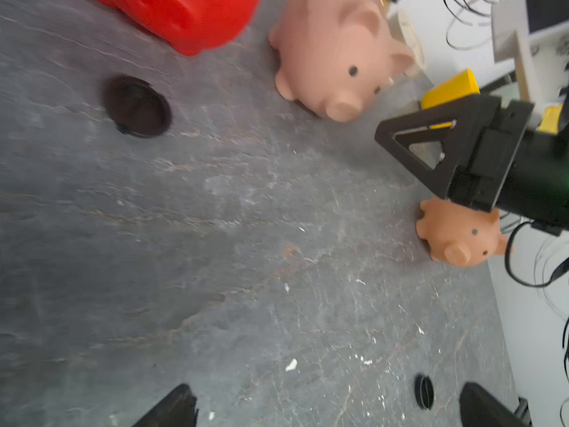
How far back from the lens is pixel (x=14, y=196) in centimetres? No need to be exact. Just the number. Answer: 15
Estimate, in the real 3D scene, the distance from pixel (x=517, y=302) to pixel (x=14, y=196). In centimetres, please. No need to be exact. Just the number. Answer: 85
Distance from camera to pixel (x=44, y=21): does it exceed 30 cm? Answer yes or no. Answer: no
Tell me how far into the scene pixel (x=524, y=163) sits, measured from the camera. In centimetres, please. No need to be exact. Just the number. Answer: 17
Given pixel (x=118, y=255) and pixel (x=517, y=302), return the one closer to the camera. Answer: pixel (x=118, y=255)
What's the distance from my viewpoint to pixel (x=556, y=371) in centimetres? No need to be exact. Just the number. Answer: 54
